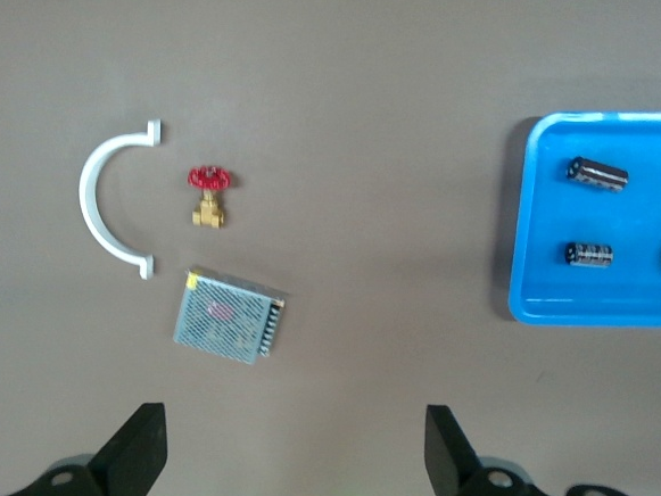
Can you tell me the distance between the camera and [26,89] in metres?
0.548

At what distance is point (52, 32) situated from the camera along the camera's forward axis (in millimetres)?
533

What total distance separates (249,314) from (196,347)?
0.088 m

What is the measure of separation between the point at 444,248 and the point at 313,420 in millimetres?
315

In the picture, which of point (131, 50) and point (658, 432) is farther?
point (658, 432)

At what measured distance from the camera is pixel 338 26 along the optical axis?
52.9 cm

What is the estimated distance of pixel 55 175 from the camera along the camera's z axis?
57.1cm

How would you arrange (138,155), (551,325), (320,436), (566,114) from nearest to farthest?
(566,114) → (138,155) → (551,325) → (320,436)

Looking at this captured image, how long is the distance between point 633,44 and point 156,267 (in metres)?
0.654

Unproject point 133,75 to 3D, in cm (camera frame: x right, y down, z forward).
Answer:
(-24.3, -21.2, 54.3)

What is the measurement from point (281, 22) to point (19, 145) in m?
0.370

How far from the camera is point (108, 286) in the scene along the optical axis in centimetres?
60.3

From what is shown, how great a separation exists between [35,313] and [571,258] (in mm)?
732

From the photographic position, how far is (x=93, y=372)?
2.077 ft

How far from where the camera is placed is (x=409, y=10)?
524mm

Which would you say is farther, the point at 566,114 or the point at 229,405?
the point at 229,405

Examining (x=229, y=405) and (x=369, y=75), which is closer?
(x=369, y=75)

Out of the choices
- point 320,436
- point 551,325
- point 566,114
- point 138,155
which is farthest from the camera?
point 320,436

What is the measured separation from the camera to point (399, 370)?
24.62 inches

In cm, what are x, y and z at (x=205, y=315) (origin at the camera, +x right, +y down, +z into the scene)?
(-16.5, 8.9, 57.4)

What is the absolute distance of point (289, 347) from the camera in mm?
619

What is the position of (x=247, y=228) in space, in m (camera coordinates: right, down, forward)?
(-0.110, -0.026, 0.583)

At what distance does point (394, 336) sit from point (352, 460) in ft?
0.698
